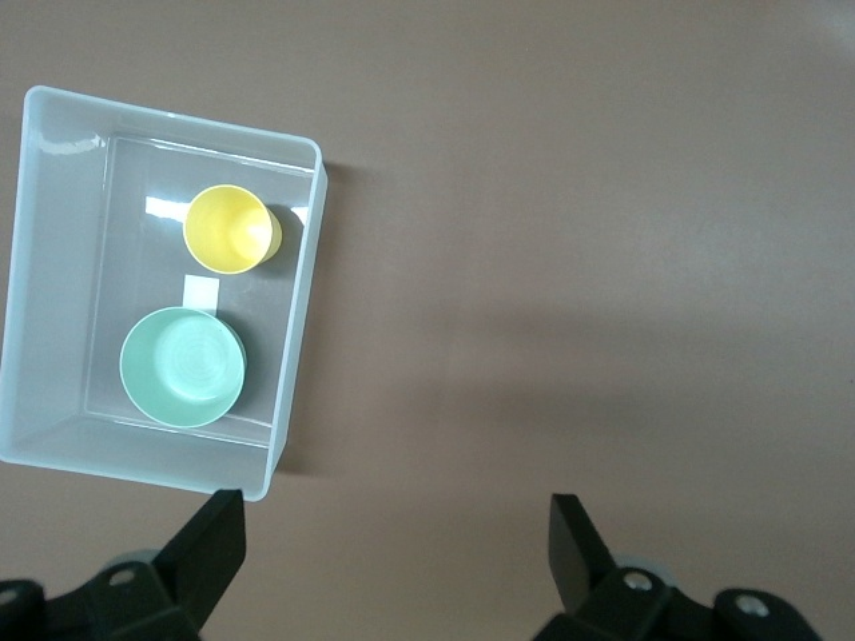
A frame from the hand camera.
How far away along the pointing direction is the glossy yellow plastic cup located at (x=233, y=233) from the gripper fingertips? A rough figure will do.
roughly 37 centimeters
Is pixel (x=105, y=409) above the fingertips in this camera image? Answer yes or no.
yes
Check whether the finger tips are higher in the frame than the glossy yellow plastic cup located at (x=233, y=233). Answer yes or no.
no
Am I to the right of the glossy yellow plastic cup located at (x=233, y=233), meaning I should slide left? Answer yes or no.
yes
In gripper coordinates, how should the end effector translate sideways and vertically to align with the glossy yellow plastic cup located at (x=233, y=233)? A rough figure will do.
left by 19 centimeters; up by 12 centimeters
